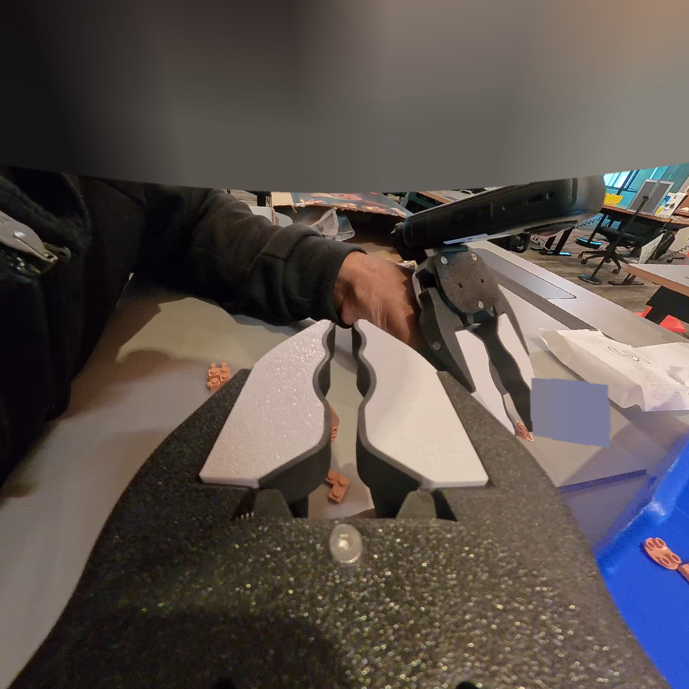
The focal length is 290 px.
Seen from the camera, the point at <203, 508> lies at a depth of 0.058 metres.
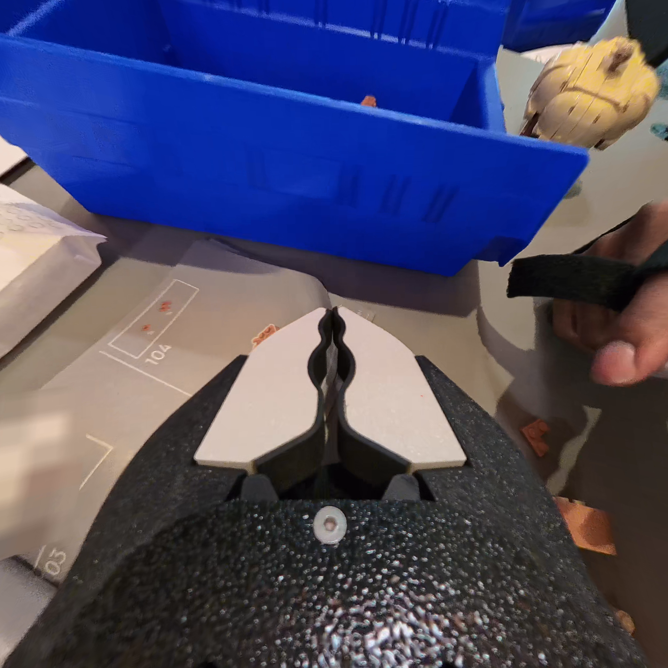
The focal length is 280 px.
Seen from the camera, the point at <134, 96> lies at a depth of 0.114 metres.
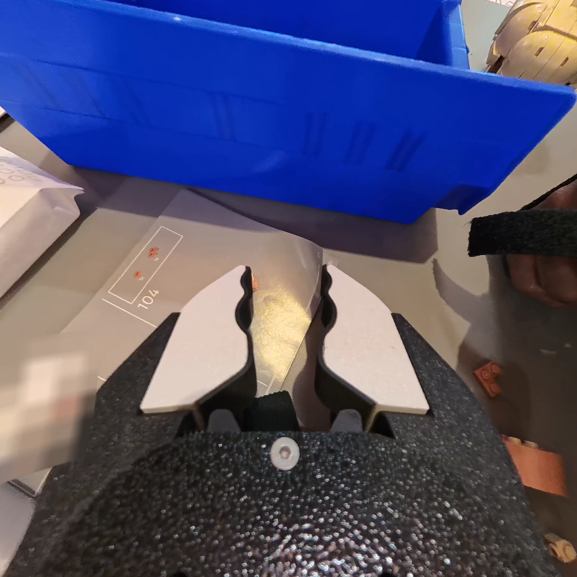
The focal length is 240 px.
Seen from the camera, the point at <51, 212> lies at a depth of 0.147 metres.
